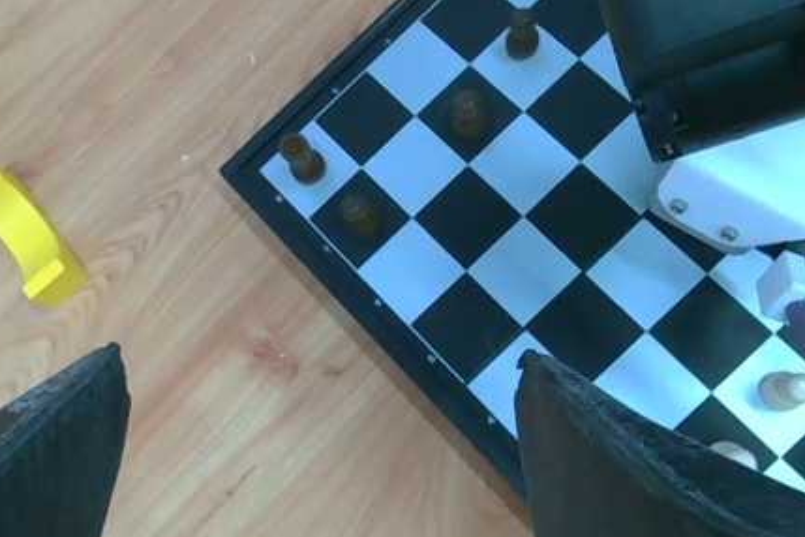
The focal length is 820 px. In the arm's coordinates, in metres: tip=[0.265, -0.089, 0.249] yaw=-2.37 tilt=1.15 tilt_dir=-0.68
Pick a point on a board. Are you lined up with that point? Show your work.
Board: pixel (520, 258)
Spot straight below the gripper: (450, 434)
Gap right in the picture ≈ 0.034 m
Gap up in the picture ≈ 0.077 m
Picture right, in the arm's axes = (cos(yaw), sin(yaw)) = (cos(-2.37), sin(-2.37)) = (-0.717, -0.697)
Picture up, in the arm's axes = (-sin(yaw), cos(yaw)) = (0.697, -0.717)
Move = gap right × picture right + gap up × picture up = 0.034 × (-0.717, -0.697) + 0.077 × (0.697, -0.717) = (0.029, -0.079) m
Goal = tip + move = (0.265, -0.089) + (0.029, -0.079) = (0.294, -0.168) m
Distance to move = √(0.029² + (-0.079)²) = 0.084 m
Lined up (within 0.02 m)? 0.084 ≥ 0.02, so no
